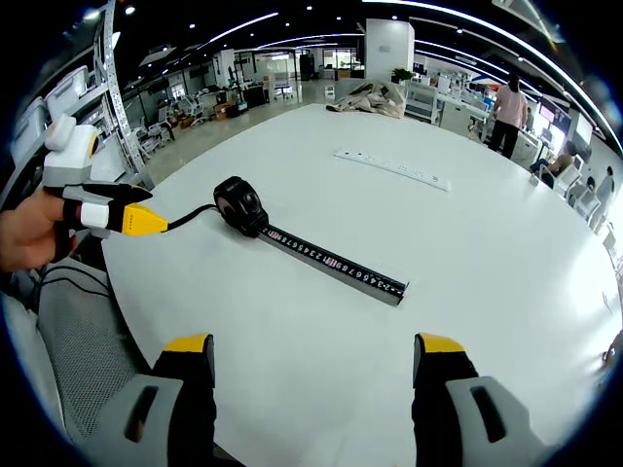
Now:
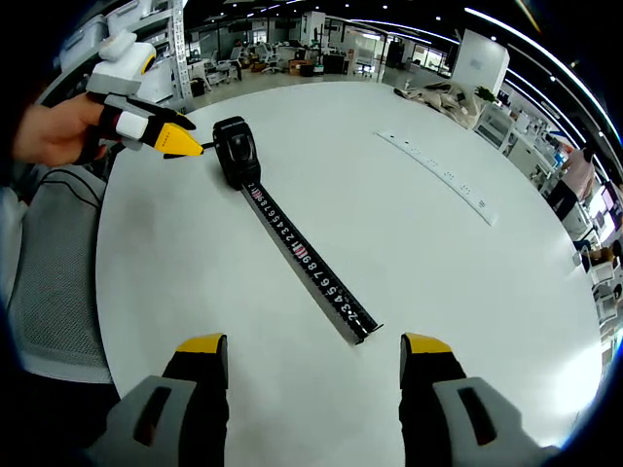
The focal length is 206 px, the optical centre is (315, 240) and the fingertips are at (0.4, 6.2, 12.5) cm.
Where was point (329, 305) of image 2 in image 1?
[370, 287]
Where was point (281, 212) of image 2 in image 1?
[302, 240]
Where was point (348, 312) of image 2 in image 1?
[383, 286]
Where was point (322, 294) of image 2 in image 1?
[362, 282]
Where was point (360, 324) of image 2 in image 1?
[395, 289]
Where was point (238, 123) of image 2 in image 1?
[238, 182]
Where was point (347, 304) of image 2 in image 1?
[379, 281]
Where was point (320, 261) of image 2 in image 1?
[348, 262]
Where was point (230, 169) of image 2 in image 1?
[242, 222]
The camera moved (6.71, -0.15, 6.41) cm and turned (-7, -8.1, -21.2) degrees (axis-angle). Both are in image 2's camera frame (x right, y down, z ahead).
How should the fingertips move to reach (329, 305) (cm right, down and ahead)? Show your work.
Same point in image 1: (370, 287)
Lens distortion: small
With the camera's turn undone = (370, 287) rotated by (7, 8.1, 21.2) degrees = (383, 285)
Disparity in x = 383 - 329 = 54 px
Pixels from centre = 383 - 315 = 68 px
Depth = (focal length * move right - pixels from centre * move ahead) / disparity = (206 * 6.71 - 68 * 6.41) / 54 = (1382.26 - 435.88) / 54 = 946.38 / 54 = 17.5 cm
Right of the camera ~ 1.2 cm
Down from the camera ~ 5.8 cm
From the fingertips = (right, down, depth) - fingertips = (1.2, 5.8, 17.5) - (0.4, 6.2, 12.5) = (0.8, -0.4, 5.0) cm
If I closed now, would that point be between the fingertips? no
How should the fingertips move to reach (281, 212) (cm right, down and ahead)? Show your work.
Same point in image 1: (302, 240)
Lens distortion: small
With the camera's turn undone = (302, 240) rotated by (7, 8.1, 21.2) degrees = (336, 216)
Disparity in x = 336 - 281 = 55 px
Pixels from centre = 336 - 315 = 21 px
Depth = (focal length * move right - pixels from centre * move ahead) / disparity = (206 * 6.71 - 21 * 6.41) / 55 = (1382.26 - 134.61) / 55 = 1247.65 / 55 = 22.7 cm
Right of the camera = (x - centre x) * depth / focal length = (281 - 315) * 22.7 / 206 = -3.7 cm
Down from the camera = (y - centre y) * depth / focal length = (212 - 240) * 22.7 / 206 = -3.1 cm
From the fingertips = (right, down, depth) - fingertips = (-3.7, -3.1, 22.7) - (0.4, 6.2, 12.5) = (-4.1, -9.3, 10.2) cm
If I closed now, would that point be between the fingertips? no
